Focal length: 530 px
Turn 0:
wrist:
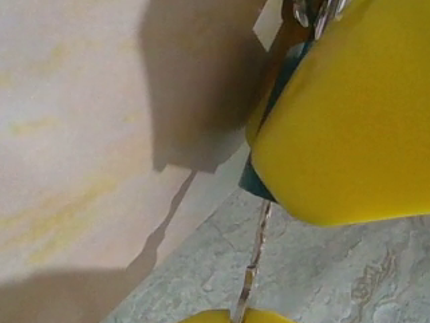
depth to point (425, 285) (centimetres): 30.2
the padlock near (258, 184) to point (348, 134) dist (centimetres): 2.0
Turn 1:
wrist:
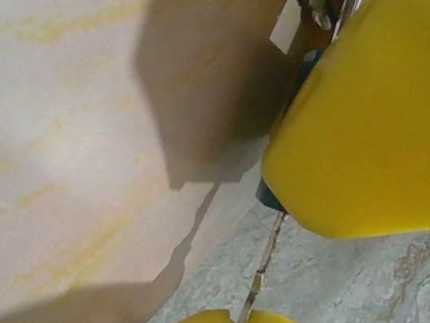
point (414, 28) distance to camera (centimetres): 5.5
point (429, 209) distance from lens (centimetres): 6.3
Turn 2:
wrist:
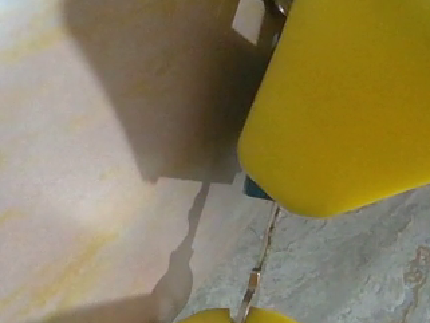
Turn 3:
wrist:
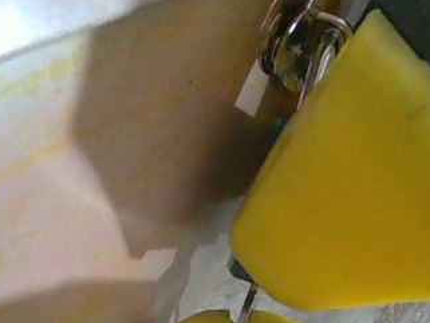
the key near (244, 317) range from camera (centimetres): 8.7
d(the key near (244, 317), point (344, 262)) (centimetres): 2.8
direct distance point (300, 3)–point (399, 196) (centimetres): 3.7
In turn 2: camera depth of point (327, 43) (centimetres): 5.9
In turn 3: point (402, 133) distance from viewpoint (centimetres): 5.5
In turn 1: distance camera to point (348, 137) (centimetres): 6.4
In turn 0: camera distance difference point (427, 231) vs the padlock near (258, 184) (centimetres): 24.9
